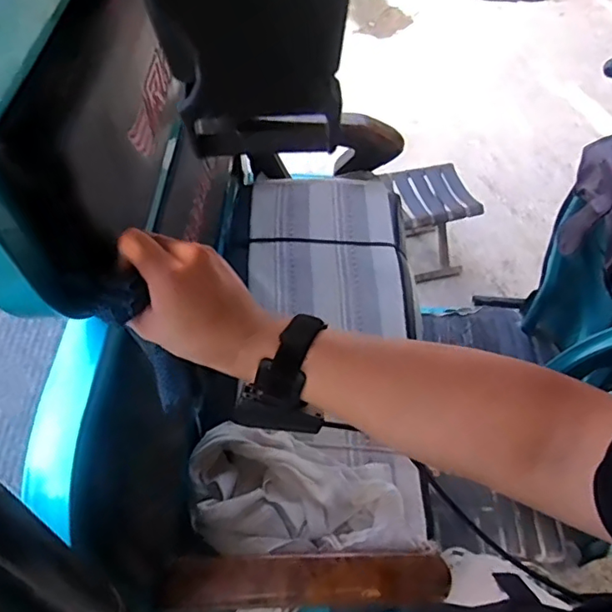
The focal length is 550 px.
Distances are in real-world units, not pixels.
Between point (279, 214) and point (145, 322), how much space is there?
0.66 m

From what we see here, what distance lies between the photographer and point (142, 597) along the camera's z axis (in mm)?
567

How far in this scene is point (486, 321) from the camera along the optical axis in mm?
1390

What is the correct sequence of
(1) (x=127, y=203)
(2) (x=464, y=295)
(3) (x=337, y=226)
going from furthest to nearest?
(2) (x=464, y=295)
(3) (x=337, y=226)
(1) (x=127, y=203)

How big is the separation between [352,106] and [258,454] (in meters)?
1.92

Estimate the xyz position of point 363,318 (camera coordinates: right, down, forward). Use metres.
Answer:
(0.100, 0.021, 0.945)

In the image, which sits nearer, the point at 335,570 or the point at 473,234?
the point at 335,570

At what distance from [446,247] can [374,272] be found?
0.88m

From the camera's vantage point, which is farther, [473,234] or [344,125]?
[473,234]

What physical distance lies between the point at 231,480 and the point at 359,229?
1.703ft

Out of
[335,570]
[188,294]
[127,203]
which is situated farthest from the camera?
[335,570]

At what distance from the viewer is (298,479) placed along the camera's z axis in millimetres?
736

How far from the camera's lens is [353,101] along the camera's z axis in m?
2.34

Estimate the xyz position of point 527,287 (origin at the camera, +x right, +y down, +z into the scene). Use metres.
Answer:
(0.702, -0.061, 1.707)

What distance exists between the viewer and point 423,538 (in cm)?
69.4

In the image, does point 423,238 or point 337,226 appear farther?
point 423,238

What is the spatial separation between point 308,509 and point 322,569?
11.5cm

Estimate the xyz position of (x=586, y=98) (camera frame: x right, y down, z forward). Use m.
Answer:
(1.194, -0.885, 2.250)

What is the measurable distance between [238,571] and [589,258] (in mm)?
1033

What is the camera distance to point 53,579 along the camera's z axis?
0.36 metres

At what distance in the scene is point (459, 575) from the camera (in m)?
0.80

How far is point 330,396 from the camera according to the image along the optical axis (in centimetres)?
40.9

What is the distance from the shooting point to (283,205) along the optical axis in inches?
41.63
